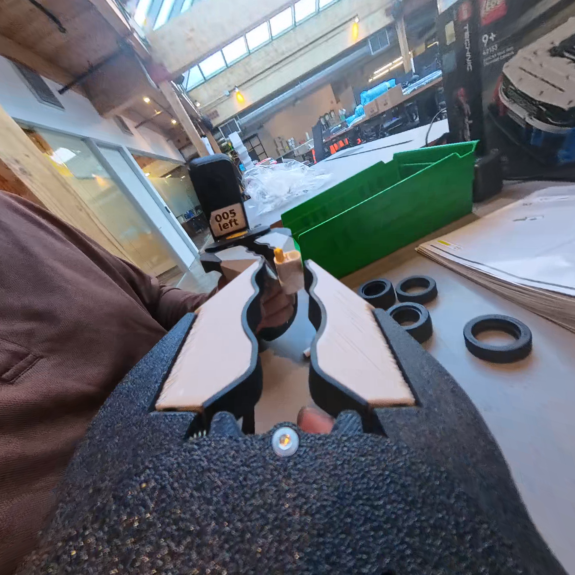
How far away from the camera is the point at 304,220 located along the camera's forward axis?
54.4cm

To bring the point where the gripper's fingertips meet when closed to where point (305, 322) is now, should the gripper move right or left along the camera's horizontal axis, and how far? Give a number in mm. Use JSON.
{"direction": "right", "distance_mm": 27}

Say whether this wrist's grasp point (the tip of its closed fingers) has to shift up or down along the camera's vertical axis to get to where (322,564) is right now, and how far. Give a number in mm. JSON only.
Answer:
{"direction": "down", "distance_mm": 57}

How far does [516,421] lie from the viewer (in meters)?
0.158

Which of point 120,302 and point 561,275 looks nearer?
point 561,275

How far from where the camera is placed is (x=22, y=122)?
2552 mm

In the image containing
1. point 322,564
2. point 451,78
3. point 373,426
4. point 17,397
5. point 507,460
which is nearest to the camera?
point 322,564

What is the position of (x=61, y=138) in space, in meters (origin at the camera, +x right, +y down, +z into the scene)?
(-2.947, -1.950, 3.151)

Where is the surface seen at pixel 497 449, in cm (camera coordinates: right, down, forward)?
(4.7, 3.7, 5.4)

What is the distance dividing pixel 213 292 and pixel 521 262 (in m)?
0.369

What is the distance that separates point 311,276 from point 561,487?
17.4 centimetres

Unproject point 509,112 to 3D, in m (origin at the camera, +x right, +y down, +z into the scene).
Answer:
(0.336, -0.265, 0.365)

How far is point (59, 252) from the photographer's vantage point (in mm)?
286

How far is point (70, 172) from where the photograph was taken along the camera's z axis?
120.02 inches

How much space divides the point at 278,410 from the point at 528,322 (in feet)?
0.787

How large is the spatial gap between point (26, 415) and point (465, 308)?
1.302 ft

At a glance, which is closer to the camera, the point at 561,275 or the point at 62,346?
the point at 561,275

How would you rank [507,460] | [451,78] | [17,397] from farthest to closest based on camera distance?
[451,78]
[17,397]
[507,460]

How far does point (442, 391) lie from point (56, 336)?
1.044 feet

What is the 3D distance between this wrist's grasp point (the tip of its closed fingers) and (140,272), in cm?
36.8

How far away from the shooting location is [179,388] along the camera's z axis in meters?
0.066

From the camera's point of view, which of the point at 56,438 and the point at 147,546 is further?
the point at 56,438

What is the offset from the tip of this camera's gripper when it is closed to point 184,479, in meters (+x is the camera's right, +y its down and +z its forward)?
(-0.019, 0.050, -0.107)

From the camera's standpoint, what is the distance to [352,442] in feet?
0.169

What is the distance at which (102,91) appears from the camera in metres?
4.078

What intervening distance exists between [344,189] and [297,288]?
450 mm

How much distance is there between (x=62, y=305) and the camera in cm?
25.4
